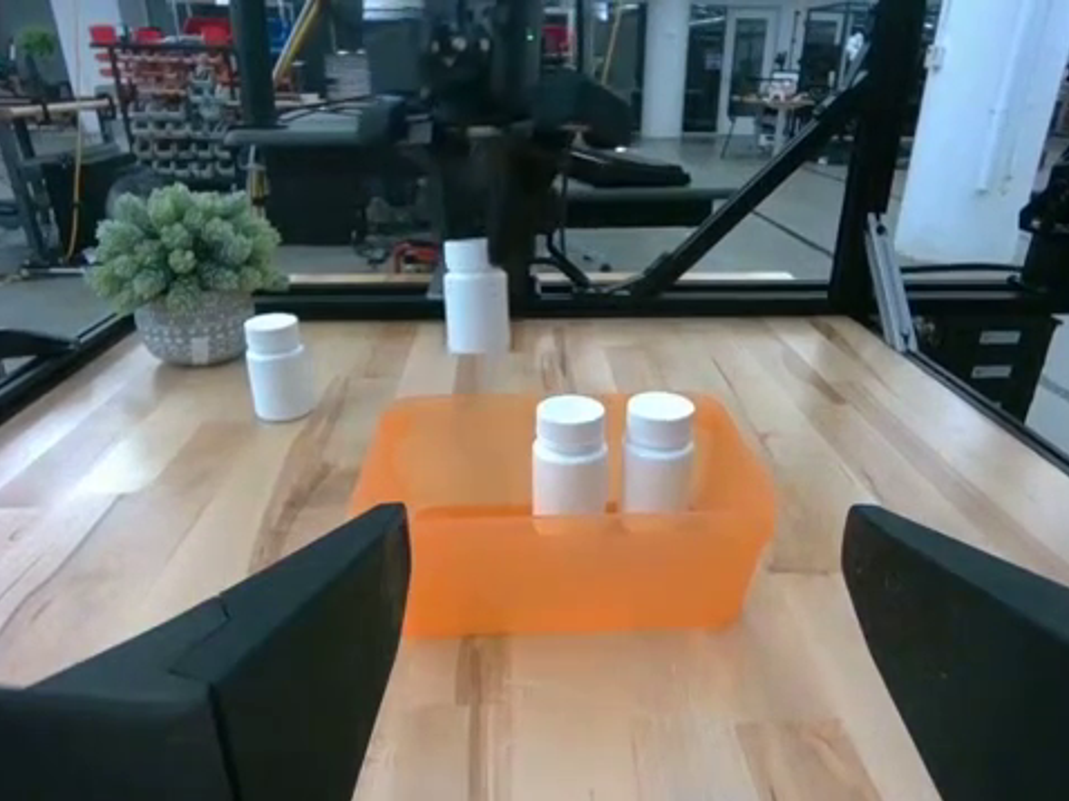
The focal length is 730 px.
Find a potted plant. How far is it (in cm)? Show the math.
Position in the image: (188, 244)
Edge pixels: (134, 319), (252, 210)
Apparent size = sqrt((252 - 134)**2 + (319 - 210)**2) = 161 px
True size ~ 13.9 cm
Depth = focal length * true size / apparent size = 730 * 13.9 / 161 = 63.0 cm
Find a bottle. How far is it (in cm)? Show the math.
Position in the image: (571, 450)
Edge pixels: (533, 455), (607, 455)
Apparent size = 607 - 533 = 74 px
True size ~ 3.8 cm
Depth = focal length * true size / apparent size = 730 * 3.8 / 74 = 37.5 cm
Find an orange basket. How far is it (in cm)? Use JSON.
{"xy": [517, 571], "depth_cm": 32.8}
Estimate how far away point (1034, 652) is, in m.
0.069
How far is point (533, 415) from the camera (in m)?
0.426
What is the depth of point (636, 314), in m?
0.774
